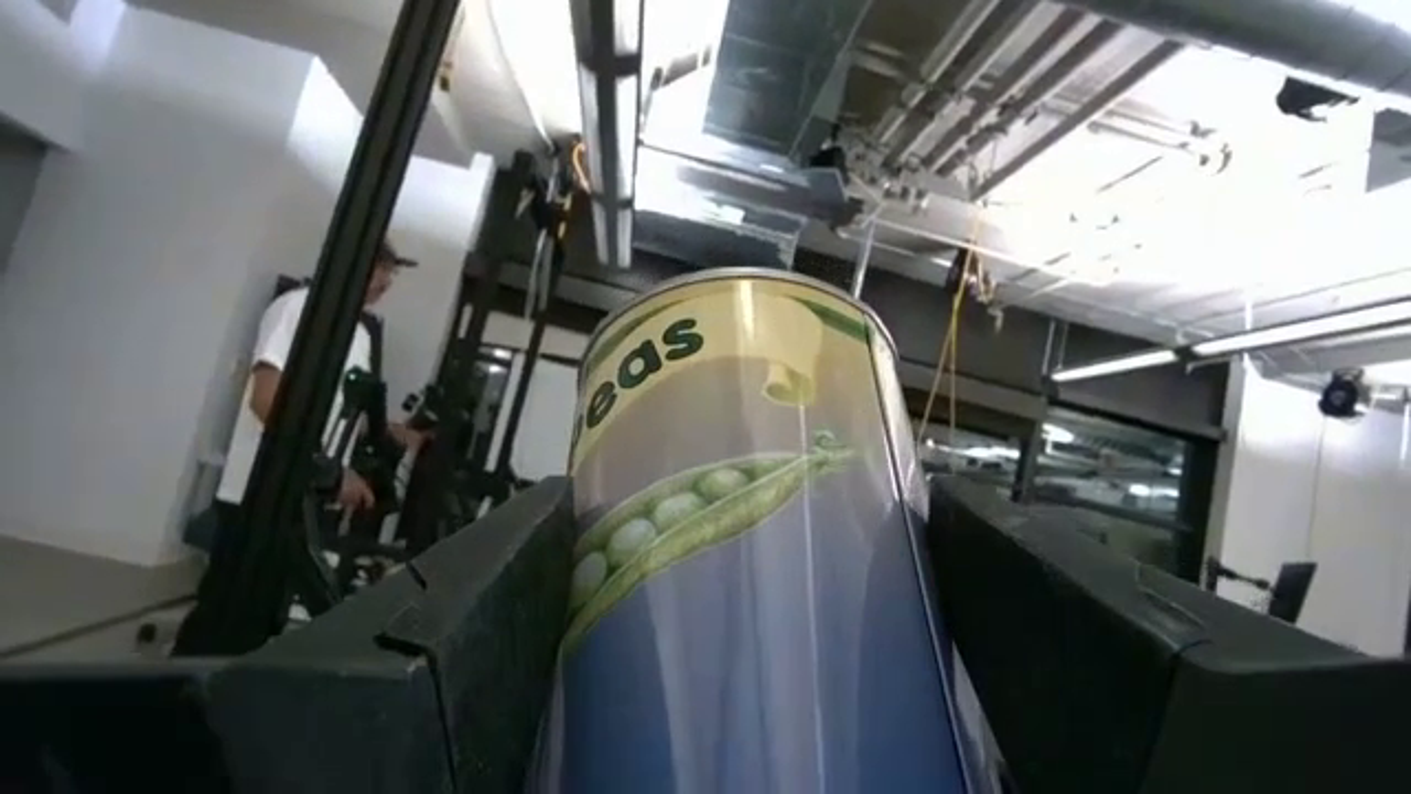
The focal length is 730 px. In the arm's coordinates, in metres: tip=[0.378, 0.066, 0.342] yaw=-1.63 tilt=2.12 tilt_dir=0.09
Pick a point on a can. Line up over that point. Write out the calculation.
Can: at (752, 682)
Where the gripper would land: (773, 519)
Error right in the picture ~ -0.001 m
Error up in the picture ~ -0.024 m
Picture right, in the arm's axes = (cos(yaw), sin(yaw)) = (cos(-1.63), sin(-1.63)) = (-0.059, -0.998)
Picture up, in the arm's axes = (-sin(yaw), cos(yaw)) = (0.998, -0.059)
Move = error right * picture right + error up * picture up = -0.001 * (-0.059, -0.998) + (-0.024) * (0.998, -0.059) = (-0.024, 0.002) m
New position = tip + move = (0.378, 0.066) + (-0.024, 0.002) = (0.354, 0.068) m
Distance to move = sqrt((-0.024)**2 + 0.002**2) = 0.024 m
Lined up before moving (within 0.02 m)? 0.024 >= 0.02, so no
